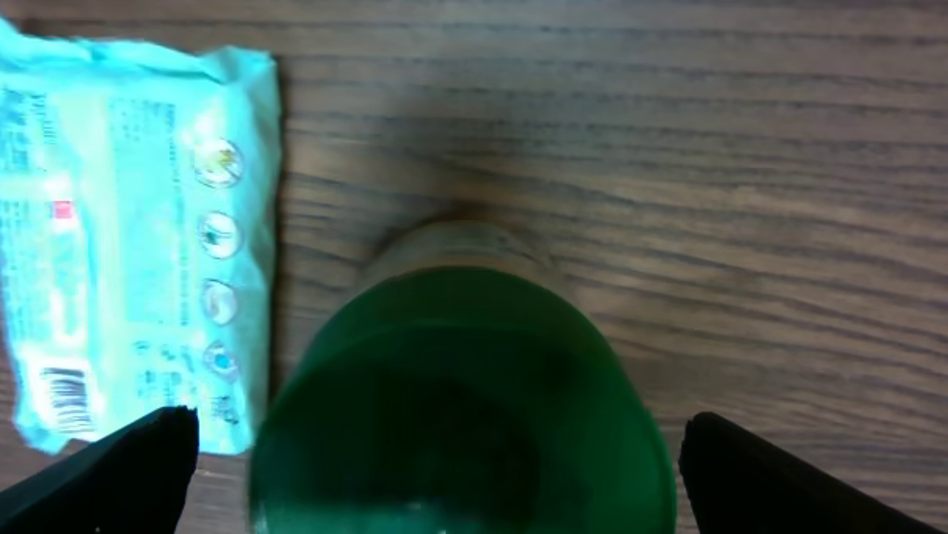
- In the picture, do the jaws of the gripper sit to the left or to the right of the teal packet?
- Right
- In the camera view, which way is the green-lidded jar from the teal packet: left or right?
- Right
- From the camera's point of view, does the teal packet need to move closer or farther to get to the green-lidded jar?
- Closer
- To be placed on the green-lidded jar, does the teal packet have to go down or up in the frame?
- Down
